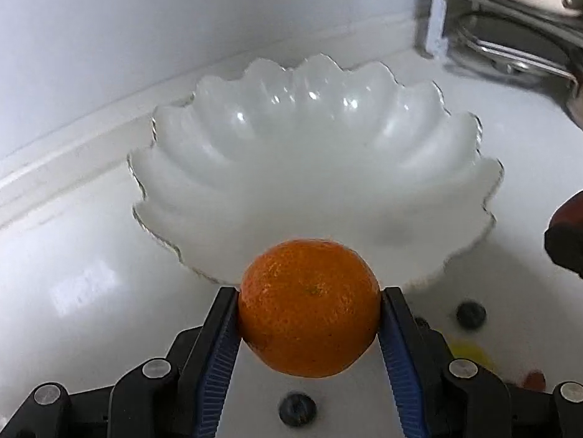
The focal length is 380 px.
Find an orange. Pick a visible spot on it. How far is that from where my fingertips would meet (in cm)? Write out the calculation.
Where the fingertips would meet: pixel (308, 298), depth ≈ 13.1 cm
Orange: pixel (308, 305), depth ≈ 10.2 cm
Forward = object depth - fingertip depth = 10.2 - 13.1 = -2.9 cm
Right of the fingertips ≈ 0.0 cm
Down from the fingertips ≈ -0.6 cm
Distance = sqrt(forward^2 + right^2 + down^2) = sqrt((-2.9)^2 + 0.0^2 + (-0.6)^2) = 3.0 cm
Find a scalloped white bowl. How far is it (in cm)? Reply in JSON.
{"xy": [356, 159], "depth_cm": 36.2}
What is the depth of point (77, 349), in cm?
23.0
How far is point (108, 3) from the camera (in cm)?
28.3
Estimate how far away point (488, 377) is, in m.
0.07
